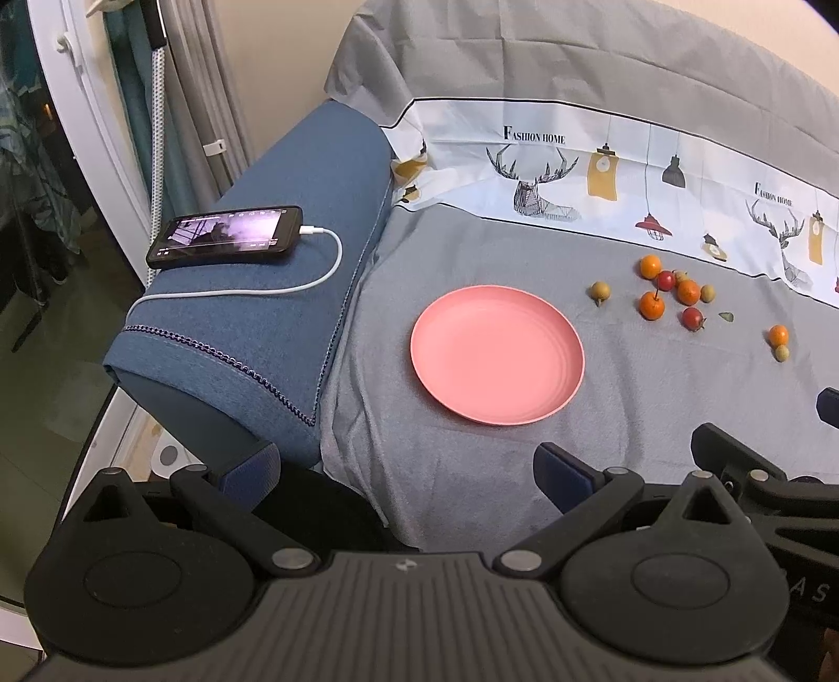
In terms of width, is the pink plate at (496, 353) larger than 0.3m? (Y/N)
N

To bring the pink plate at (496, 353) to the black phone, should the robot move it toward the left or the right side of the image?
left

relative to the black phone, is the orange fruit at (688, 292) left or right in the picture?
right

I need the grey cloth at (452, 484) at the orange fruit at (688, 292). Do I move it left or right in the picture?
right

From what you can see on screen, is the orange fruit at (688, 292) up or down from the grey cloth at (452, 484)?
up

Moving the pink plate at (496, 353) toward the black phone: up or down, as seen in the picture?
up

